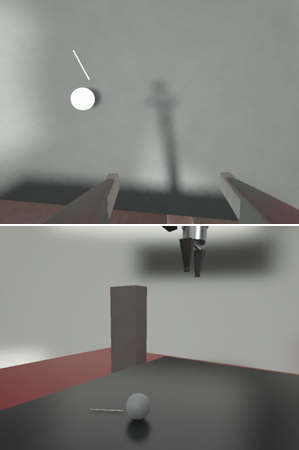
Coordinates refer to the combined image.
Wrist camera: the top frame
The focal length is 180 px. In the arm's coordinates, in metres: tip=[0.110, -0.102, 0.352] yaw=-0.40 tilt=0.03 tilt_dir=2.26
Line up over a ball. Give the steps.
Ball: pixel (82, 99)
Spot straight below the gripper: (162, 114)
Offset right in the image ≈ -0.189 m
Offset up in the image ≈ 0.048 m
Image right, in the arm's axes = (cos(yaw), sin(yaw)) = (cos(-0.40), sin(-0.40)) = (0.921, -0.389)
Image up, in the arm's axes = (-sin(yaw), cos(yaw)) = (0.389, 0.921)
Move = offset right · image right + offset up · image up = -0.189 · (0.921, -0.389) + 0.048 · (0.389, 0.921) = (-0.155, 0.118) m
Target = tip + move = (0.110, -0.102) + (-0.155, 0.118) = (-0.045, 0.016) m
Length of the move = √((-0.155)² + 0.118²) = 0.195 m
Already lined up (within 0.02 m)? 0.195 ≥ 0.02, so no
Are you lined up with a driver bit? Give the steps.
Driver bit: pixel (81, 65)
Spot straight below the gripper: (162, 114)
Offset right in the image ≈ -0.208 m
Offset up in the image ≈ 0.133 m
Image right, in the arm's axes = (cos(yaw), sin(yaw)) = (cos(-0.40), sin(-0.40)) = (0.921, -0.389)
Image up, in the arm's axes = (-sin(yaw), cos(yaw)) = (0.389, 0.921)
Move = offset right · image right + offset up · image up = -0.208 · (0.921, -0.389) + 0.133 · (0.389, 0.921) = (-0.140, 0.203) m
Target = tip + move = (0.110, -0.102) + (-0.140, 0.203) = (-0.030, 0.101) m
Length of the move = √((-0.140)² + 0.203²) = 0.247 m
Lined up (within 0.02 m)? 0.247 ≥ 0.02, so no
